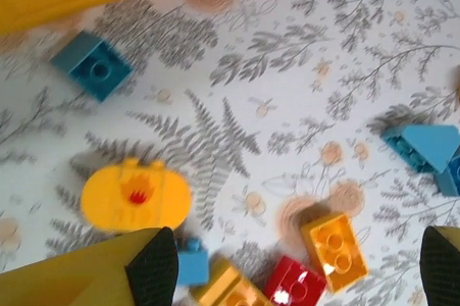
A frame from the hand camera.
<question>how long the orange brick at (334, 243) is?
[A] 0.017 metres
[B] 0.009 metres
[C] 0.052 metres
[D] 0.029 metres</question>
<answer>C</answer>
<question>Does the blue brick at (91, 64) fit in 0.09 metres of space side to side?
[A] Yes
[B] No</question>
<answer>A</answer>
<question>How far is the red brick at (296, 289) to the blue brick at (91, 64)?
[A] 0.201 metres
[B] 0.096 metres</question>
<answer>A</answer>
